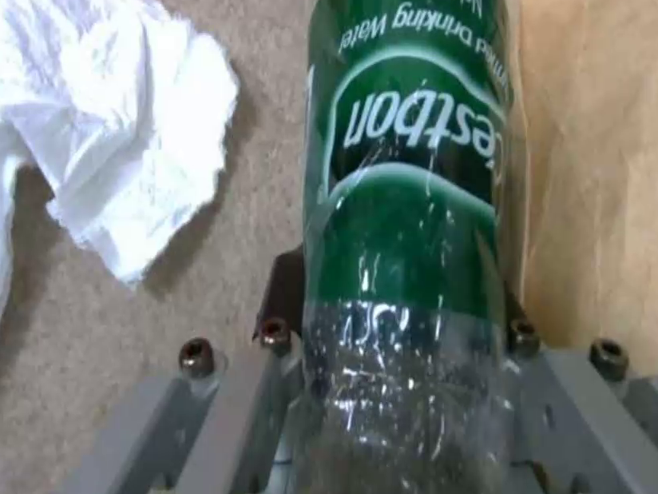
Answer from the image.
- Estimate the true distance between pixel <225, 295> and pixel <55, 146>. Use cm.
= 7.1
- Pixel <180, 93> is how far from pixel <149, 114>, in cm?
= 1.3
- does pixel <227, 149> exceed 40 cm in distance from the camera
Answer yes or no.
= No
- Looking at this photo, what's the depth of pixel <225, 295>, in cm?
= 14.4
